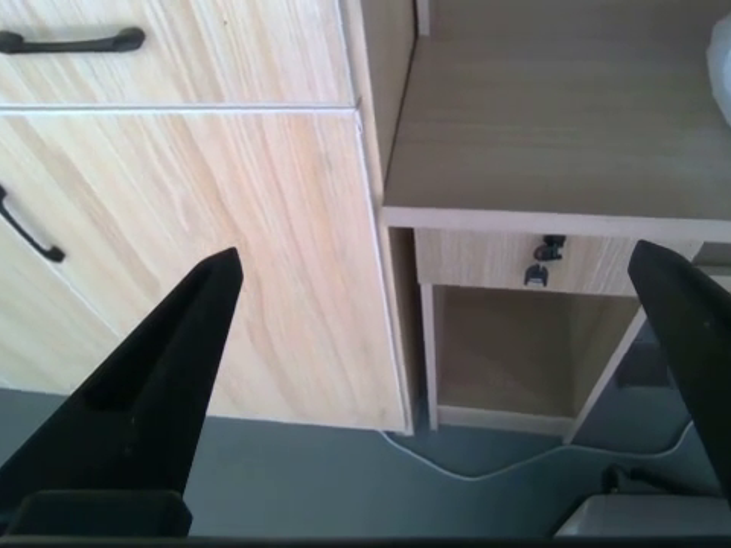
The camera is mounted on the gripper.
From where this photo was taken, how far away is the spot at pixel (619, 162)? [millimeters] 479 mm
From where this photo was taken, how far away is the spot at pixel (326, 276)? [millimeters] 581 mm
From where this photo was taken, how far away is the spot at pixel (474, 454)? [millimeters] 1001 mm
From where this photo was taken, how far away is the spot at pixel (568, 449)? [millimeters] 979 mm
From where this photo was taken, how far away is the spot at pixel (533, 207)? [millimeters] 454 mm
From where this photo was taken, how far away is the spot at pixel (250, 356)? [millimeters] 786 mm
